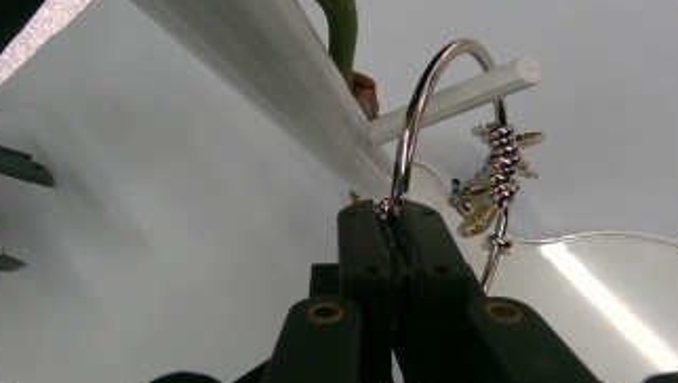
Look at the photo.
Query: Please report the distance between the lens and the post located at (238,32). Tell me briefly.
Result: The post located at (238,32) appears at a camera distance of 6.6 cm.
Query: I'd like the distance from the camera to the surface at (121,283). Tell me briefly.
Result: The z-distance from the camera to the surface at (121,283) is 31.9 cm.
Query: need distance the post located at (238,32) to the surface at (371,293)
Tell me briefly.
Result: The distance of the post located at (238,32) from the surface at (371,293) is about 4.6 cm.
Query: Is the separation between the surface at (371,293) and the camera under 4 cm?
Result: no
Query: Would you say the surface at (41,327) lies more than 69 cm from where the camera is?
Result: no
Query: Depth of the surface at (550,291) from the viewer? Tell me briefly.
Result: The surface at (550,291) sits 23.5 cm from the camera.
